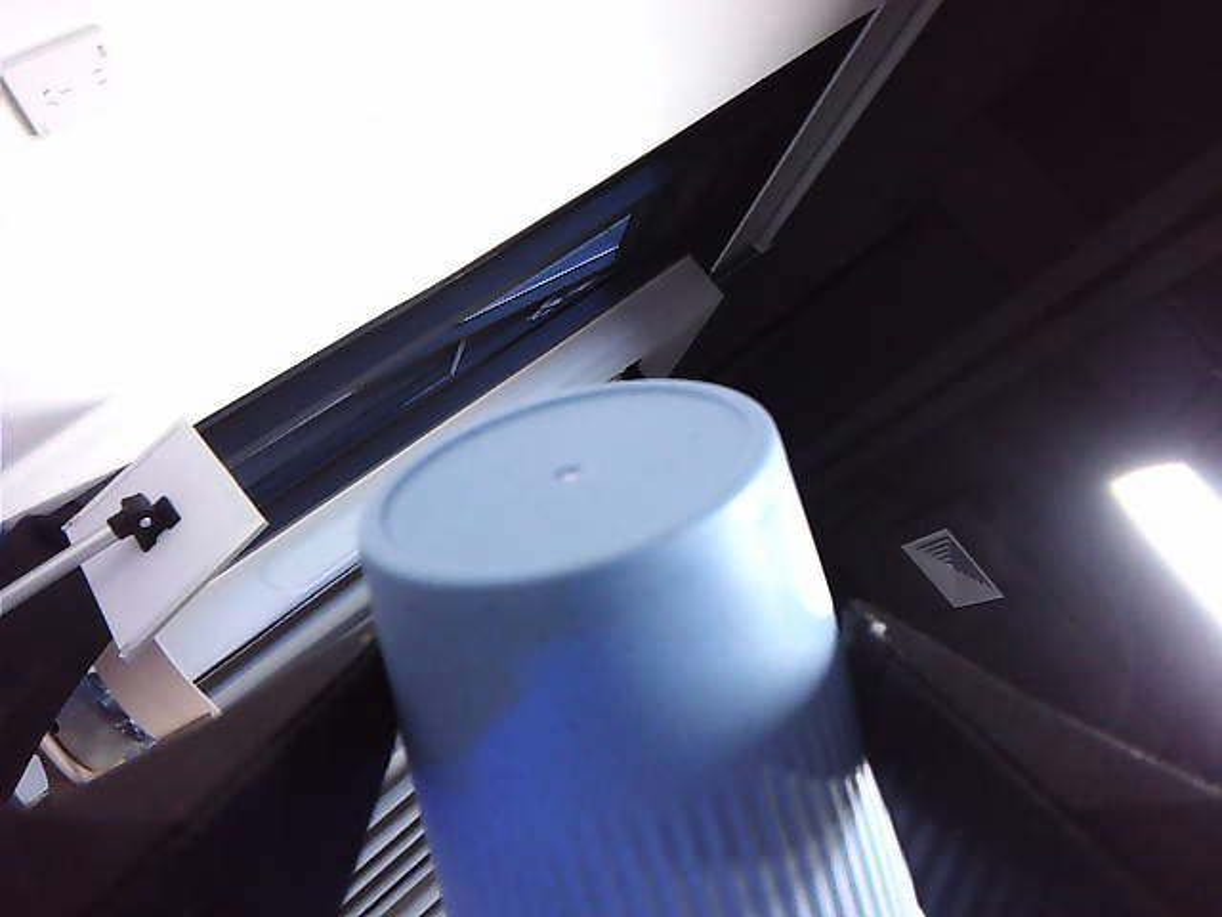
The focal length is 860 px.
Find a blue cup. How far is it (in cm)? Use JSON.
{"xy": [594, 572], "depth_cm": 9.1}
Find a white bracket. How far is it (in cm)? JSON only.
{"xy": [170, 532], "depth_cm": 104.6}
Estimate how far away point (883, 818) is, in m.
0.112
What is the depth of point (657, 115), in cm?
178.1
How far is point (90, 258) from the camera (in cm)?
102.9
